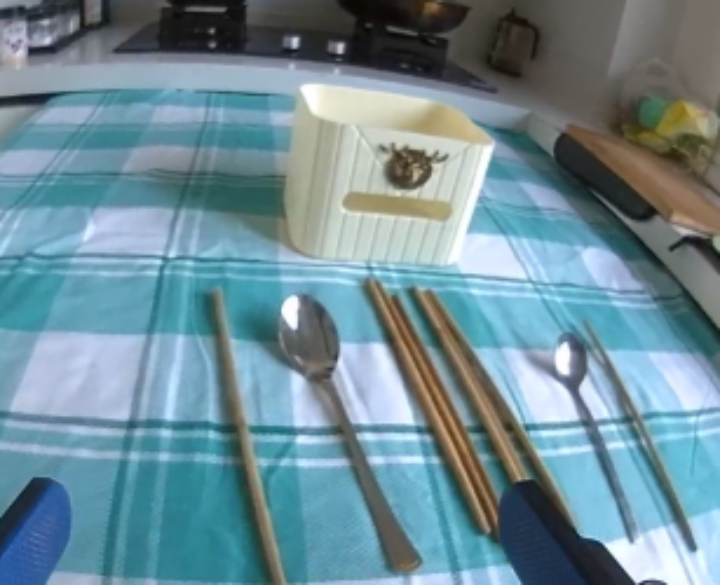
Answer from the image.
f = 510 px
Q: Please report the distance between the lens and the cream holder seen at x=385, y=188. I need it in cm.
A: approximately 41.4 cm
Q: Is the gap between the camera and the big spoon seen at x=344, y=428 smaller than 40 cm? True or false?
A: true
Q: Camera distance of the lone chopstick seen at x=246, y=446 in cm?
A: approximately 27.0 cm
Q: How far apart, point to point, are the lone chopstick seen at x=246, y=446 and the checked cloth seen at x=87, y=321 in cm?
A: approximately 15.6 cm
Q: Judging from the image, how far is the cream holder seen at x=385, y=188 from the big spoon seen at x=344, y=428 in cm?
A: approximately 20.5 cm
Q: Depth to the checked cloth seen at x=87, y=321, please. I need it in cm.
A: approximately 32.5 cm
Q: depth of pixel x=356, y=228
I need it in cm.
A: approximately 43.3 cm
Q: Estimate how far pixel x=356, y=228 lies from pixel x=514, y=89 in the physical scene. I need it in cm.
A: approximately 87.4 cm
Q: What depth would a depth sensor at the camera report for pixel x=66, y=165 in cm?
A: approximately 51.6 cm
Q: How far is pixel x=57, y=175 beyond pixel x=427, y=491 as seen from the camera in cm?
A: approximately 21.8 cm
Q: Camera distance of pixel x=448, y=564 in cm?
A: approximately 23.8 cm
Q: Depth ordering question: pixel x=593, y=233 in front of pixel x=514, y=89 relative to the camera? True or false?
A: true
